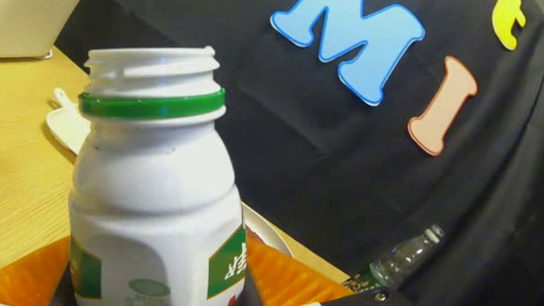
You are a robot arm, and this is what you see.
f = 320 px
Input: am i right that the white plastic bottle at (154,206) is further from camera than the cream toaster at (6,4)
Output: No.
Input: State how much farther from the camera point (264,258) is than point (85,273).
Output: 4.6 cm.
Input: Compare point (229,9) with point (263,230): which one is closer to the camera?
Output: Point (263,230).
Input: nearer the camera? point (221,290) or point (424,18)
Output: Point (221,290).
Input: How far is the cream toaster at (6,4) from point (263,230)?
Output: 56.2 cm.
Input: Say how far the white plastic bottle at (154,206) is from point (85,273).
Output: 3.9 cm.
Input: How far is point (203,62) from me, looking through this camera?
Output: 8.4 cm.
